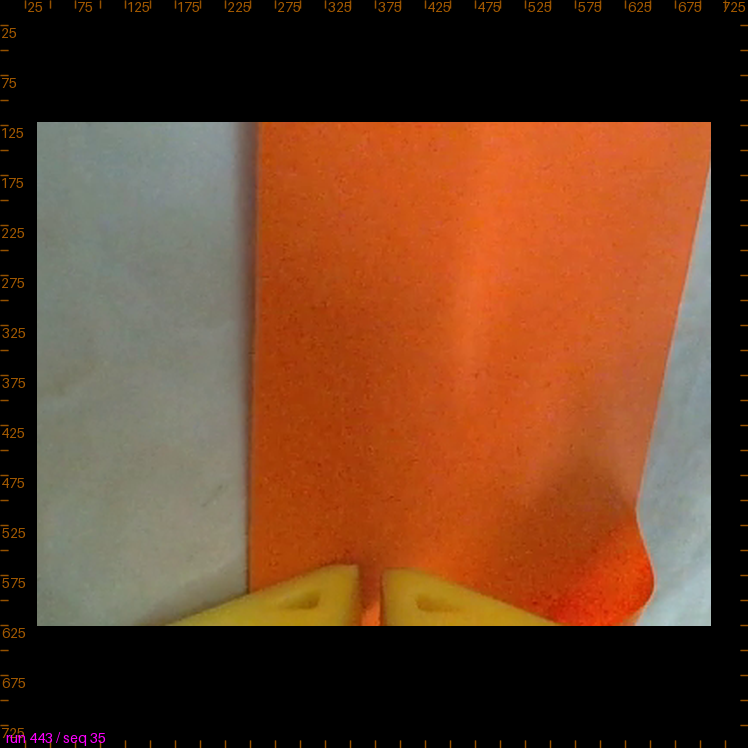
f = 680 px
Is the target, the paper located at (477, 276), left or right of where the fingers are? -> right
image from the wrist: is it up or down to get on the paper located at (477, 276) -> up
